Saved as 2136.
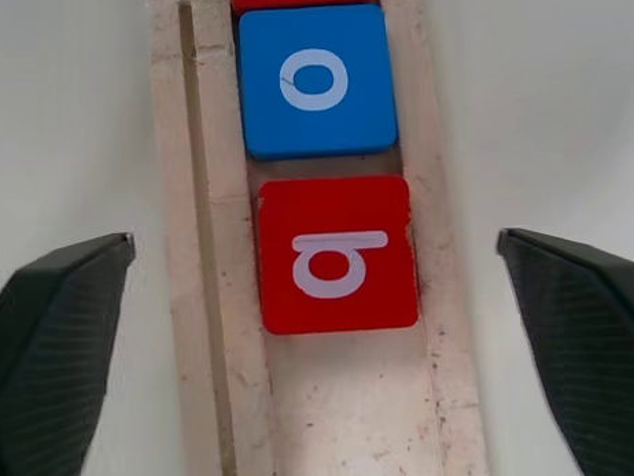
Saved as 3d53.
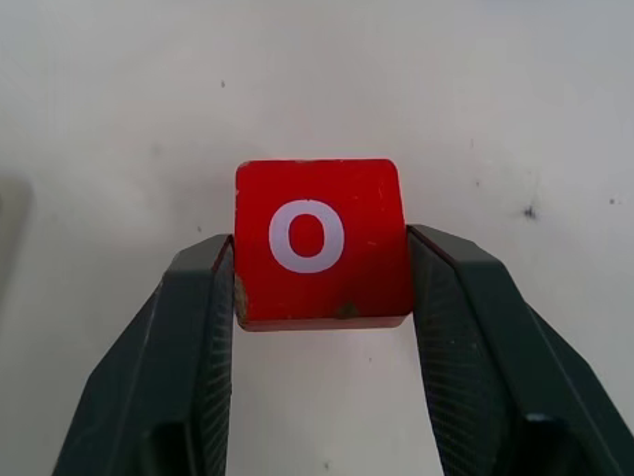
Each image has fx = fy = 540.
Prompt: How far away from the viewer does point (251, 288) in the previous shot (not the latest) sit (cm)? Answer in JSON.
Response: {"value_cm": 10.7}

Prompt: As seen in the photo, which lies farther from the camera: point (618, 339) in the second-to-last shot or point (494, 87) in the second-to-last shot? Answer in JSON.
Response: {"value": "point (494, 87) in the second-to-last shot"}

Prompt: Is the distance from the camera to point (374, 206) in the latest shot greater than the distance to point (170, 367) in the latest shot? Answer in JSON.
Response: {"value": true}

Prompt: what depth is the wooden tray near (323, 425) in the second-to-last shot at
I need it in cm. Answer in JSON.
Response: {"value_cm": 10.9}

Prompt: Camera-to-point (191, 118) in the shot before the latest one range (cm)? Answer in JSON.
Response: {"value_cm": 11.0}

